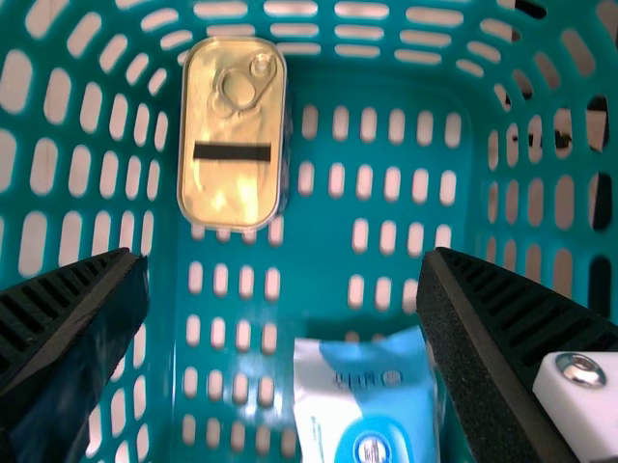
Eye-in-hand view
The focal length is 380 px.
Tell me if the tin is wider than 2 cm. Reply YES or NO. Answer: YES
Could you tell me how long the tin is in the real world? Answer: about 10.4 cm
please estimate depth for the blue-and-white packet Answer: about 20.6 cm
